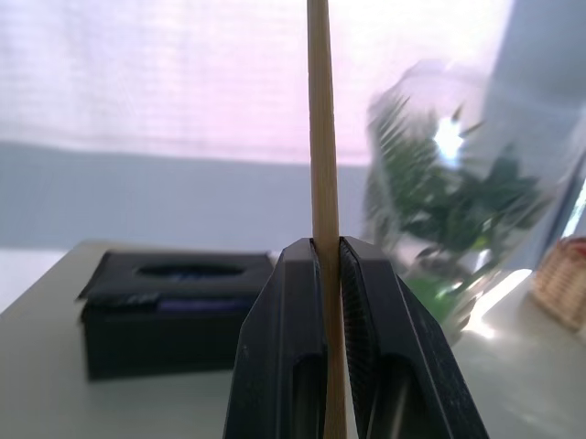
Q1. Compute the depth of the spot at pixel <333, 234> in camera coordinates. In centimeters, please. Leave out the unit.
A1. 9.6

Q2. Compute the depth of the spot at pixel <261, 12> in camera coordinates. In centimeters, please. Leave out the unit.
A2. 63.7

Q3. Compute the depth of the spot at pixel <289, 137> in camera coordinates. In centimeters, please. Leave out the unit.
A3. 74.0

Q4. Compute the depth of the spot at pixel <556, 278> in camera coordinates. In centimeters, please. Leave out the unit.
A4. 53.2

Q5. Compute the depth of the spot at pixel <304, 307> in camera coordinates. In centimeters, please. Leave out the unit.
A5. 6.5

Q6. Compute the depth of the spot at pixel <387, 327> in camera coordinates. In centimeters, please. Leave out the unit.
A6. 6.2

